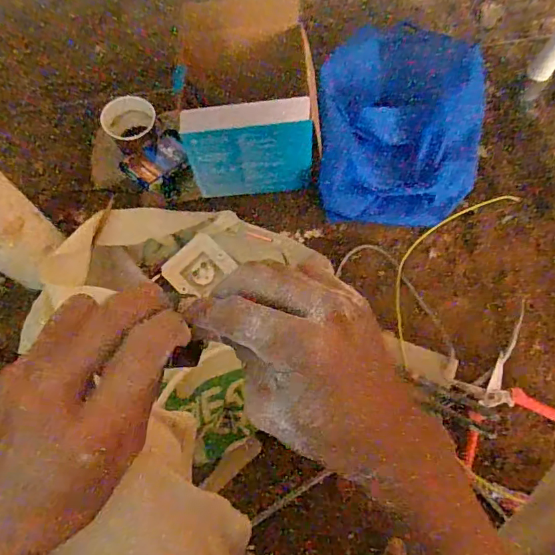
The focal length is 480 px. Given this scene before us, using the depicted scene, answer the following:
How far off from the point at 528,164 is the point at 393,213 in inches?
9.79

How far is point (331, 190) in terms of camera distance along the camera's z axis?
0.728 meters

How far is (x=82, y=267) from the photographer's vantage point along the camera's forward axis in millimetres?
607

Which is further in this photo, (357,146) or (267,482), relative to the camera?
(357,146)

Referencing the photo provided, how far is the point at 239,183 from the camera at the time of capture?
69.2 cm

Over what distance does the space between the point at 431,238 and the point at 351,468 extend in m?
0.376

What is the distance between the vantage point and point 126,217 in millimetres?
645

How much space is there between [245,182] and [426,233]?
287mm

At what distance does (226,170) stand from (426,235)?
1.046 feet

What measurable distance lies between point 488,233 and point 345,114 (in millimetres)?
281

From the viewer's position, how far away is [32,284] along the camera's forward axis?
57.5cm

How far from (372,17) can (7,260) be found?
2.188ft

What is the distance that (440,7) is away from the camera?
0.820 metres

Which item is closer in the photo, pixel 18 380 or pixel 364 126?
pixel 18 380

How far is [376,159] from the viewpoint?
721 millimetres

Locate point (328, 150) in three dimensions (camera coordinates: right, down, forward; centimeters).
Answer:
(7.7, -19.2, 71.9)

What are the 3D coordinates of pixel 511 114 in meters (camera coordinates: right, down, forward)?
(0.388, -0.271, 0.792)

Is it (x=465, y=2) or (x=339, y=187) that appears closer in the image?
(x=339, y=187)

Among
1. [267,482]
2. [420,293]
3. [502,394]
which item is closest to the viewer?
[267,482]

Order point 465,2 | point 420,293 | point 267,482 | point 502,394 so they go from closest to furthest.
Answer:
point 267,482 < point 502,394 < point 420,293 < point 465,2

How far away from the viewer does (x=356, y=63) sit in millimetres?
754

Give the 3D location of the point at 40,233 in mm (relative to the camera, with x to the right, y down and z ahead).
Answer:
(-282, -52, 569)

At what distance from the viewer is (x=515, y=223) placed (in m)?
0.732
